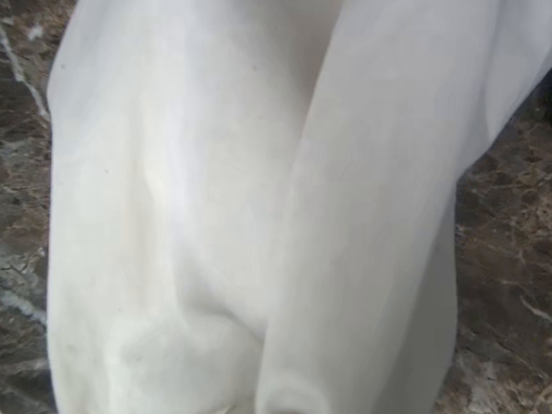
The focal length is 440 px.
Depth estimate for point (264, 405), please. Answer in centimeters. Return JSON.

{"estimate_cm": 8.7}

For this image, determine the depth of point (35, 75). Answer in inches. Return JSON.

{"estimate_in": 9.4}

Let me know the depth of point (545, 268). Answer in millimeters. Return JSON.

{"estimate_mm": 190}

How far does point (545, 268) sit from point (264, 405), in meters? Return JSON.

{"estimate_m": 0.161}

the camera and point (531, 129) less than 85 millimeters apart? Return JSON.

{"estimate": false}

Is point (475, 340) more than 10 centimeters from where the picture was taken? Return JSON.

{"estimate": true}

